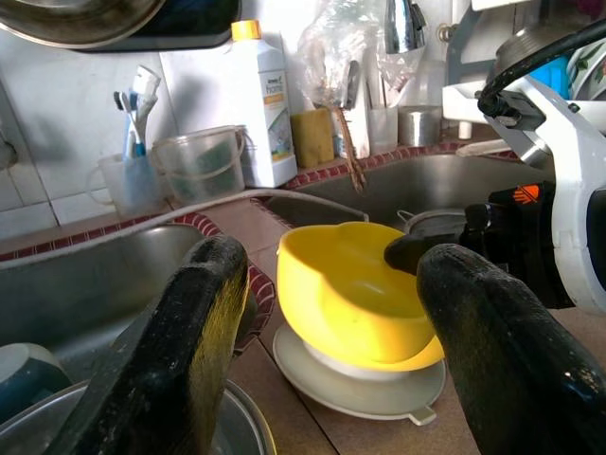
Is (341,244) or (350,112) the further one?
(350,112)

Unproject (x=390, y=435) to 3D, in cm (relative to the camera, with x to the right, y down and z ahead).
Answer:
(4.1, 10.3, 18.5)

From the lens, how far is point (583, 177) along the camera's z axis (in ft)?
0.511

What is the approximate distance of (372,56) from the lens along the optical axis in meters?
0.593

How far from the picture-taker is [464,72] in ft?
2.500

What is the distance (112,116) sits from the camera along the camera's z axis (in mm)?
535

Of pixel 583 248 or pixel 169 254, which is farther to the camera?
pixel 169 254

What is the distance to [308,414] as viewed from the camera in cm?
20.2

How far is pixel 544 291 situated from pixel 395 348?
7.4 cm

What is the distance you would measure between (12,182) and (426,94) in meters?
0.683

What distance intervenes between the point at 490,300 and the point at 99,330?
559 millimetres

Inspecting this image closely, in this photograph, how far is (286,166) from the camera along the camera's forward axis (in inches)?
23.11

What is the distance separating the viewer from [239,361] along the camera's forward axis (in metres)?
0.244

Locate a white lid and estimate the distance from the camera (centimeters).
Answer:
(365, 380), 20.7 centimeters

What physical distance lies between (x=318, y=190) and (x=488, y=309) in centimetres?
56.2

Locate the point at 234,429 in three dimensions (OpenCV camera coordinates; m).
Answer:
(-0.033, 0.095, 0.176)

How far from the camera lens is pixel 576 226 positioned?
154mm

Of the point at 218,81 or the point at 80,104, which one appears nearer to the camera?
the point at 80,104
